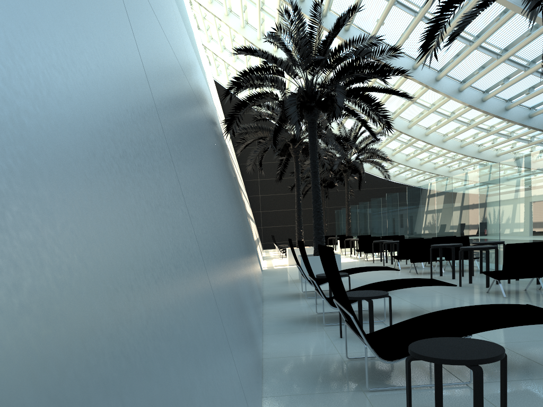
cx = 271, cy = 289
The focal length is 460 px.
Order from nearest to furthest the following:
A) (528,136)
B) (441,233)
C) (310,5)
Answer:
(441,233) → (310,5) → (528,136)

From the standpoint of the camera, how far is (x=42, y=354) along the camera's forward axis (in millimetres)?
695

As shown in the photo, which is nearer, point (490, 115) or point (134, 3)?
point (134, 3)

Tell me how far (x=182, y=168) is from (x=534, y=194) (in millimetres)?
9452

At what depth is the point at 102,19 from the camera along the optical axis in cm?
179

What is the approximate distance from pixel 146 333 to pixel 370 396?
2662 millimetres

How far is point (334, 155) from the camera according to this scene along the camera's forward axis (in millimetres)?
24282

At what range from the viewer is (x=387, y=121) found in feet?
36.8

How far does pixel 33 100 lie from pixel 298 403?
293cm

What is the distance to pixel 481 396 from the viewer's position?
2.58 meters

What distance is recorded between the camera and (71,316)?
32.4 inches

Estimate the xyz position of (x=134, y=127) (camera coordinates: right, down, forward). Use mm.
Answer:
(-536, -632, 1807)

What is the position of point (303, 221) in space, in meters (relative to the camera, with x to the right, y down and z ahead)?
(2.52, -5.32, 36.34)

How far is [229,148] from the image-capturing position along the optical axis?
1901cm

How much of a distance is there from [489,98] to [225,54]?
17.5 metres

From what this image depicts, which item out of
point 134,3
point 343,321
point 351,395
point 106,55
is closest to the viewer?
point 106,55

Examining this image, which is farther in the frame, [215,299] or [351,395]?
[351,395]

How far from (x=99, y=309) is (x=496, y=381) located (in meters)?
3.54

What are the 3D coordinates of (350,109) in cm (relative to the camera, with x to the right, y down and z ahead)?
(210, -479, 1230)

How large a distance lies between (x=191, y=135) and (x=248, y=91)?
103ft

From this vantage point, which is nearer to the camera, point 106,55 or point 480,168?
point 106,55

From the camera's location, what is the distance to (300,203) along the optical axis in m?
17.6

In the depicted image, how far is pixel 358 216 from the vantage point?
28181 millimetres
